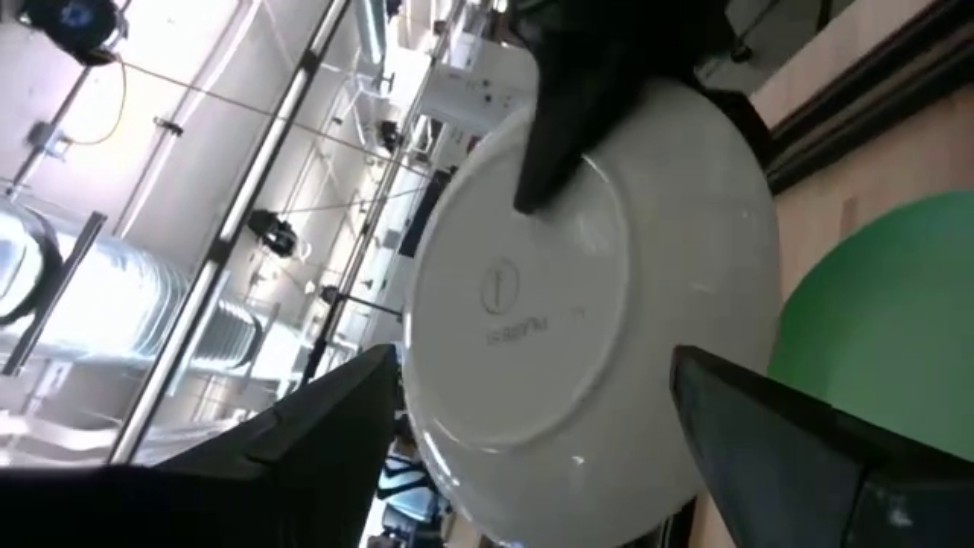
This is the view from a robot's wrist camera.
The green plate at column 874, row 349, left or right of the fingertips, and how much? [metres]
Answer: right by 0.239 m
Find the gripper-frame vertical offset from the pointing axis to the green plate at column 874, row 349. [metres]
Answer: down by 0.097 m
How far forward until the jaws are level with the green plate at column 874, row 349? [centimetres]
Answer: 18.8 cm
